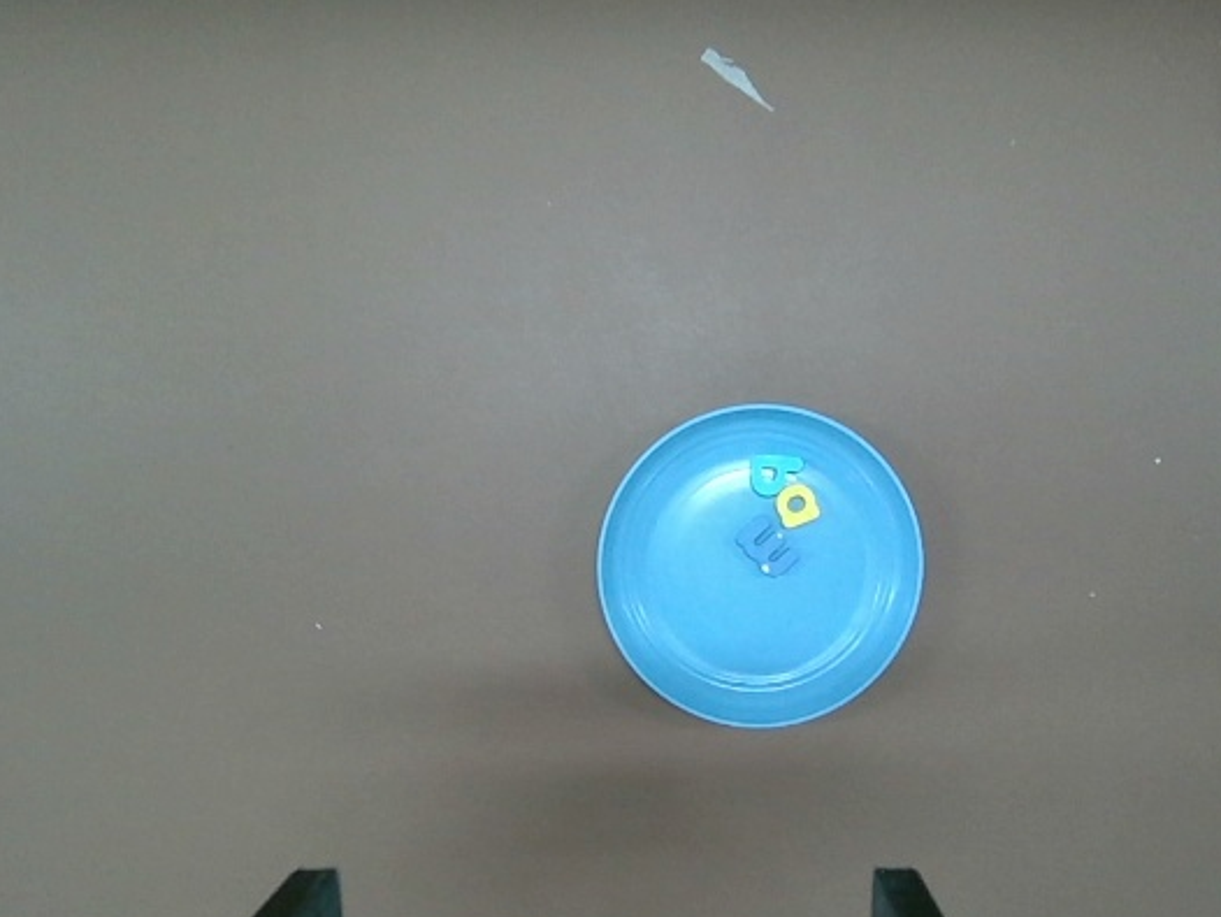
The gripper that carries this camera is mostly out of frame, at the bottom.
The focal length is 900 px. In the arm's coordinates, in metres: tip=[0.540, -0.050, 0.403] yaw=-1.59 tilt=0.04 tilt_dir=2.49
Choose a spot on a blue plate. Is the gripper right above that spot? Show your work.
Blue plate: pixel (760, 621)
Spot straight below the gripper: (665, 572)
Gap right in the picture ≈ 0.059 m
Gap up in the picture ≈ -0.032 m
Picture right, in the arm's axes = (cos(yaw), sin(yaw)) = (cos(-1.59), sin(-1.59)) = (-0.019, -1.000)
Picture up, in the arm's axes = (-sin(yaw), cos(yaw)) = (1.000, -0.019)
Move = gap right · picture right + gap up · picture up = 0.059 · (-0.019, -1.000) + (-0.032) · (1.000, -0.019) = (-0.033, -0.058) m
Goal = tip + move = (0.540, -0.050) + (-0.033, -0.058) = (0.507, -0.108) m
Distance to move = √((-0.033)² + (-0.058)²) = 0.067 m
Lined up (within 0.02 m)? 0.067 ≥ 0.02, so no
